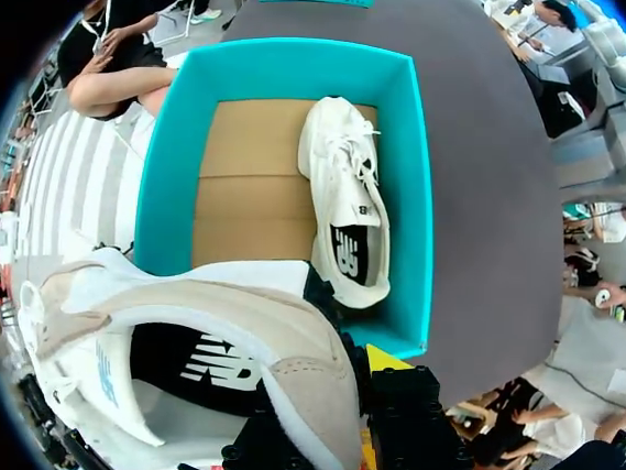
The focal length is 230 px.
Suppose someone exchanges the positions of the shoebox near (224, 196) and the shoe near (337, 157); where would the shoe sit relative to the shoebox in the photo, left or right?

Left.

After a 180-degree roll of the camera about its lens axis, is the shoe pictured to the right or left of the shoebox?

Left.

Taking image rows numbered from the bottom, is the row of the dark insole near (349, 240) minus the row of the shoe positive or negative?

Negative.

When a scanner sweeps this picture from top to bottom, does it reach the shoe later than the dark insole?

No.

